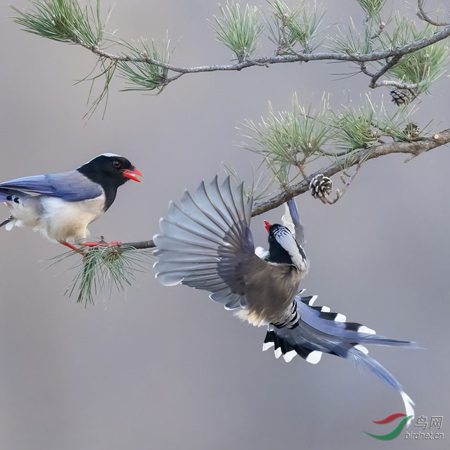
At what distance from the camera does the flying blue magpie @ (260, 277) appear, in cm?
Its depth is about 162 centimeters.

